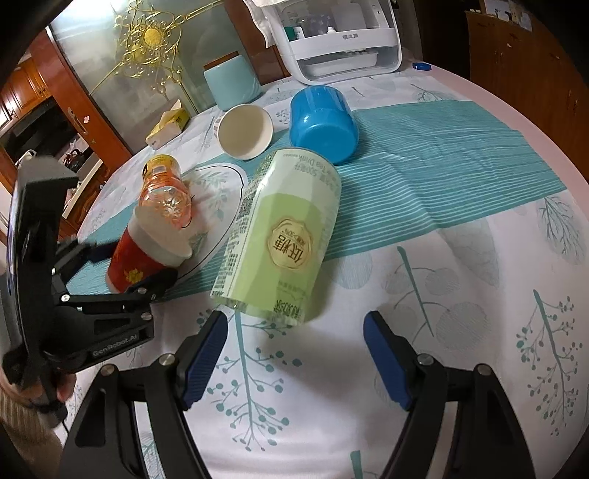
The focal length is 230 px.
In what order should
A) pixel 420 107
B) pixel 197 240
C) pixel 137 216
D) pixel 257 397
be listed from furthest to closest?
1. pixel 420 107
2. pixel 197 240
3. pixel 137 216
4. pixel 257 397

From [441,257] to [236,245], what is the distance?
0.135 meters

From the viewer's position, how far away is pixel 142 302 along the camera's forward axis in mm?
131

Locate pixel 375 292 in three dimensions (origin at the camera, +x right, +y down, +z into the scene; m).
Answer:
(0.052, 0.025, 0.139)

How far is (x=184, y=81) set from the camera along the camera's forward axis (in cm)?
47.0

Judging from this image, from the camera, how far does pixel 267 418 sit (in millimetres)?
114

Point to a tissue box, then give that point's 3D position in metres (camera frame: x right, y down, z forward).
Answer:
[168, 125], at (-0.327, -0.329, 0.442)

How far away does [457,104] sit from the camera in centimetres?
22.9

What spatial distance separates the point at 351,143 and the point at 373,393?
199 mm

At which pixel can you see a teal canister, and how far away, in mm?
[232,81], 371 mm

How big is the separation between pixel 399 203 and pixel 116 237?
0.417 meters

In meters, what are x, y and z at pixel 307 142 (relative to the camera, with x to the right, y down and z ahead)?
(0.011, -0.102, 0.189)

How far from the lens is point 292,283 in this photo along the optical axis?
0.113 meters

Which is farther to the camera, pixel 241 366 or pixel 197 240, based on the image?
pixel 197 240

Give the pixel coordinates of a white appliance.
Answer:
(339, 41)

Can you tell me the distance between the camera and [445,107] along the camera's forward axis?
0.228 metres

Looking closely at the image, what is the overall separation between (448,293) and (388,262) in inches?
1.89

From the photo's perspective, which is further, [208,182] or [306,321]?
[208,182]

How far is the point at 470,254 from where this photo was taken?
0.417 feet

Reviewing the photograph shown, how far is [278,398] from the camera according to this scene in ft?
0.394
